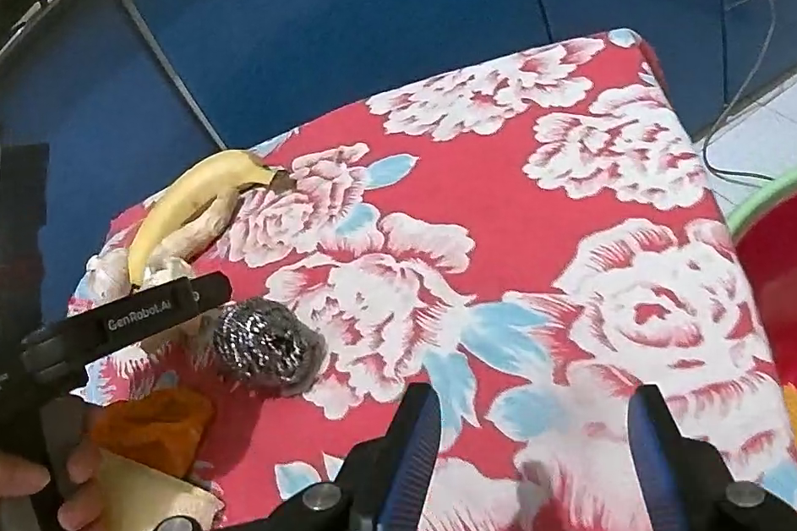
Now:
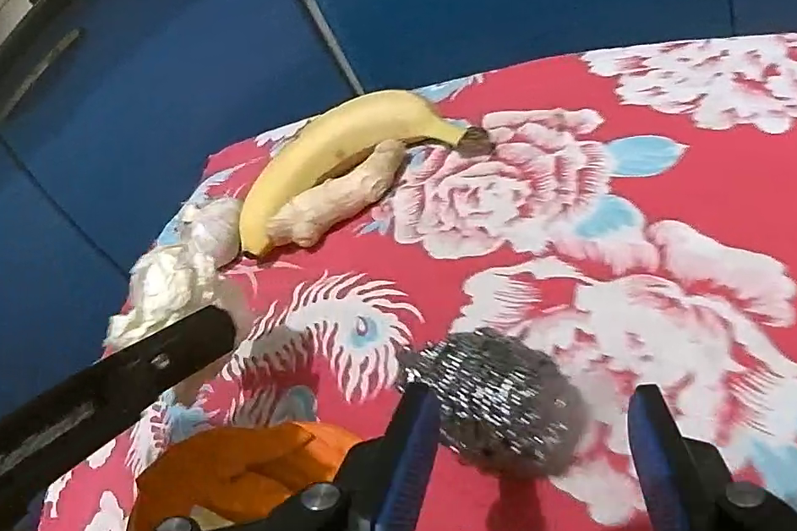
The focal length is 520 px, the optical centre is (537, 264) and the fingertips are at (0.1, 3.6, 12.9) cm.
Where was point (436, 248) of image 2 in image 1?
[252, 260]
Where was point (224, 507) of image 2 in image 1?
[122, 446]
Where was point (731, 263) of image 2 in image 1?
[430, 235]
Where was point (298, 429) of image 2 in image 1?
[163, 395]
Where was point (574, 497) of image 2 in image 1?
[315, 404]
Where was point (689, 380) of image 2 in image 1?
[390, 318]
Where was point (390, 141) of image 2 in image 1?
[227, 189]
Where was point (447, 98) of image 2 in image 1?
[273, 150]
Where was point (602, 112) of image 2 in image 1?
[369, 143]
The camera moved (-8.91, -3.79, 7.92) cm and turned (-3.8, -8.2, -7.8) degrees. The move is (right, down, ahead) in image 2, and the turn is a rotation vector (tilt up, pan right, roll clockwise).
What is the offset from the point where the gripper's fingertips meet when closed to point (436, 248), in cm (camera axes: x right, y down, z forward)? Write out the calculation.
Match in image 1: (252, 260)
Lens distortion: too large to triangulate
Depth ~ 24.5 cm
Right of the camera = (x - centre x) * depth / focal length = (436 - 537) * 24.5 / 520 = -4.8 cm
Down from the camera = (y - centre y) * depth / focal length = (248 - 264) * 24.5 / 520 = -0.8 cm
Offset = (right, down, depth) - fingertips = (-4.8, -0.8, 24.5) - (0.1, 3.6, 12.9) = (-4.9, -4.4, 11.6) cm
If I closed now, would that point be between the fingertips? no
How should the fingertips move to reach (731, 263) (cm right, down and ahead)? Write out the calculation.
Match in image 1: (430, 235)
Lens distortion: small
With the camera's turn undone = (430, 235) rotated by (3.8, 8.2, 7.8) degrees = (512, 192)
Parallax in x = 512 - 731 = -219 px
Pixels from centre = 512 - 537 = -25 px
Depth = (focal length * move right - pixels from centre * move ahead) / parallax = (520 * (-8.91) - (-25) * 7.92) / (-219) = (-4633.2 - (-198)) / (-219) = -4435.2 / (-219) = 20.3 cm
Right of the camera ~ 7.9 cm
Down from the camera ~ 0.0 cm
Offset = (right, down, depth) - fingertips = (7.9, 0.0, 20.3) - (0.1, 3.6, 12.9) = (7.8, -3.6, 7.4) cm
If I closed now, would that point be between the fingertips? no
